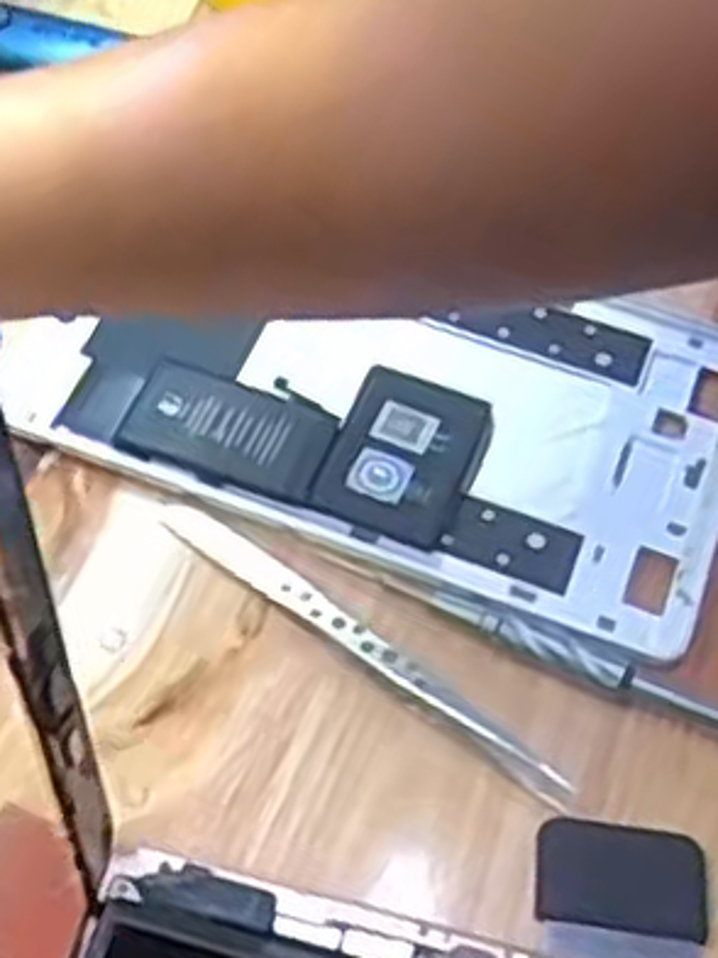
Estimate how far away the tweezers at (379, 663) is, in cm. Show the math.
Edge pixels: (165, 505), (576, 801)
Actual size across the line of sight ≈ 13.1 cm
Size in pixels = √((576 − 165)² + (801 − 505)²) = 506 px
Focal length ≈ 1500 px
Depth = focal length × actual size ÷ size in pixels = 1500 × 13.1 ÷ 506 = 38.8 cm
